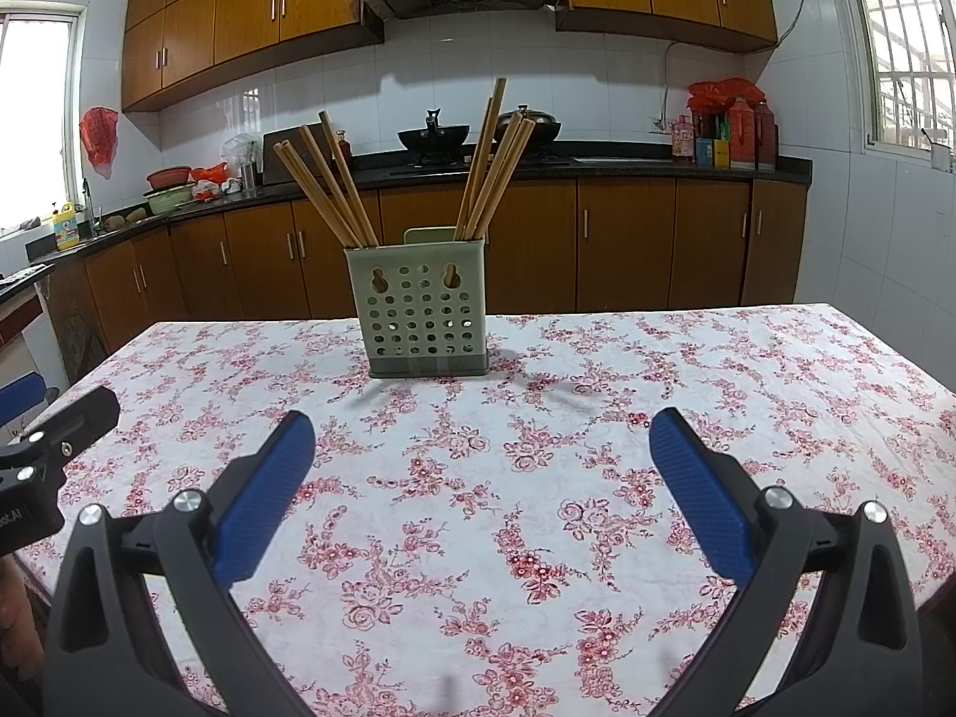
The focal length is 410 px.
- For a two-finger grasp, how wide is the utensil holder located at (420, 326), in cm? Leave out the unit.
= 12.8
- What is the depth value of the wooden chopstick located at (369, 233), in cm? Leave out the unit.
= 35.7
